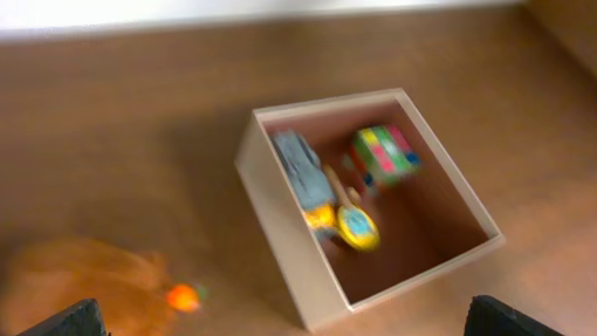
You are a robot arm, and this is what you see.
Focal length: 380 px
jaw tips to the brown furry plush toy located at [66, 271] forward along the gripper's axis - 5in.
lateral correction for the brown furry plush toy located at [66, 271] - Left.
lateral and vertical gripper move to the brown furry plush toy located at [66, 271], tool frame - Left 6in, down 3in.
